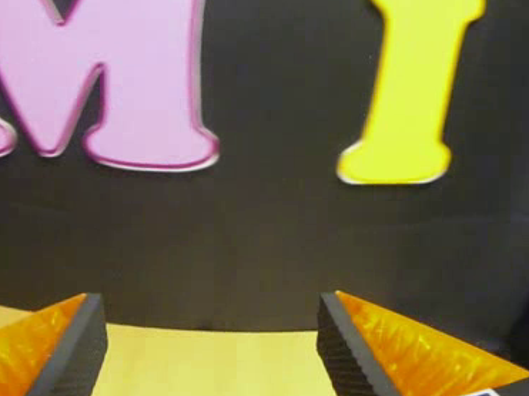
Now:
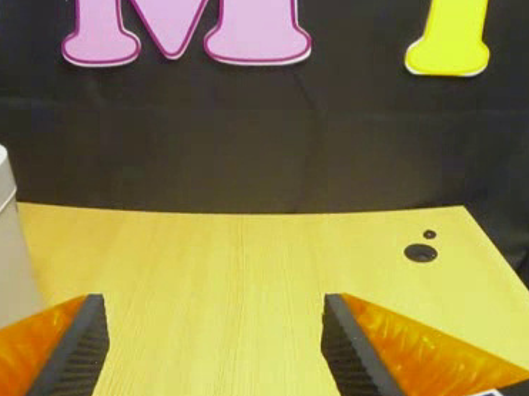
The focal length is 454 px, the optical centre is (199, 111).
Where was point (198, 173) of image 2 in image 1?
[84, 286]
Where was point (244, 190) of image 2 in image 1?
[139, 308]
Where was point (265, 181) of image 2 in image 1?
[164, 301]
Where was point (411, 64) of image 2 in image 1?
[346, 173]
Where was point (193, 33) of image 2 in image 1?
[72, 127]
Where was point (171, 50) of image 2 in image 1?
[48, 146]
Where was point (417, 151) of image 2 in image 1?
[353, 271]
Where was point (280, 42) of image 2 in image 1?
[177, 143]
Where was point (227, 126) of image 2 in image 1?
[114, 237]
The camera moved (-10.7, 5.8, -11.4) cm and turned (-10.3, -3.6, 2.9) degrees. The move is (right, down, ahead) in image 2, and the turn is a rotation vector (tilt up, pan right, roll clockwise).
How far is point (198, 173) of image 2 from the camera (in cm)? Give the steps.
In image 1: (84, 286)
Lens distortion: too large to triangulate
Depth by eye ≈ 72.8 cm
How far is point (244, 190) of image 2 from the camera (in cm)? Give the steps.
In image 1: (139, 308)
Lens distortion: too large to triangulate
Depth by eye ≈ 74.1 cm
